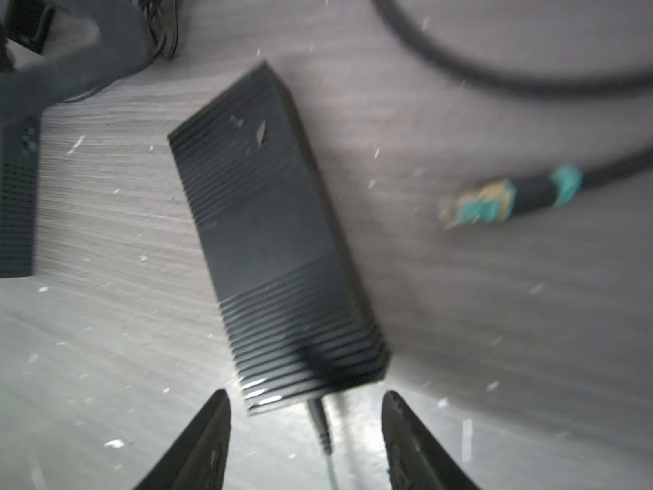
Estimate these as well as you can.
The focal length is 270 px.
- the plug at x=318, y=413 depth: 5 inches.
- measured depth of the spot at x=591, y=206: 4 inches.
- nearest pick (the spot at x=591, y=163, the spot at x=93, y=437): The spot at x=591, y=163.
